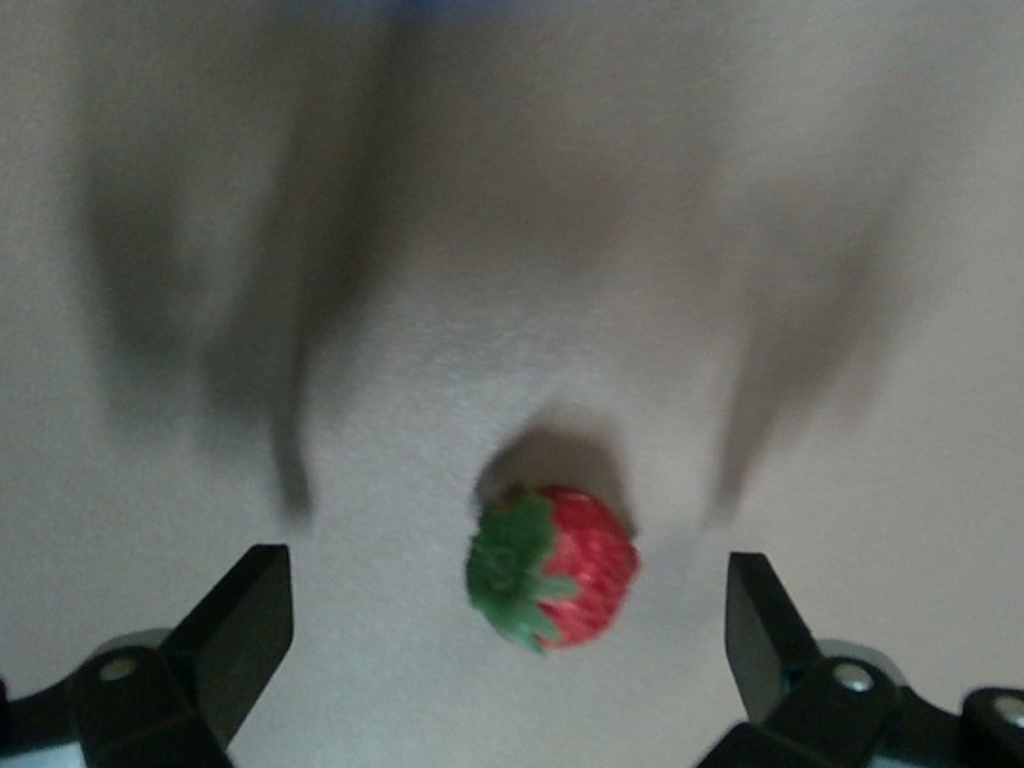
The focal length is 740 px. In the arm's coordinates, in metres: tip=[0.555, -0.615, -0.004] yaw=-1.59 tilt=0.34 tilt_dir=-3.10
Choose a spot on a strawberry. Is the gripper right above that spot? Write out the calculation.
Strawberry: at (553, 566)
Going straight down, the gripper lands at: (509, 597)
Error right in the picture ≈ 0.011 m
Error up in the picture ≈ 0.021 m
Picture right, in the arm's axes = (cos(yaw), sin(yaw)) = (cos(-1.59), sin(-1.59)) = (-0.019, -1.000)
Picture up, in the arm's axes = (-sin(yaw), cos(yaw)) = (1.000, -0.019)
Move = error right × picture right + error up × picture up = 0.011 × (-0.019, -1.000) + 0.021 × (1.000, -0.019) = (0.021, -0.011) m
Goal = tip + move = (0.555, -0.615) + (0.021, -0.011) = (0.576, -0.626) m
Length of the move = √(0.021² + (-0.011)²) = 0.024 m
Lined up (within 0.02 m)? 0.024 ≥ 0.02, so no
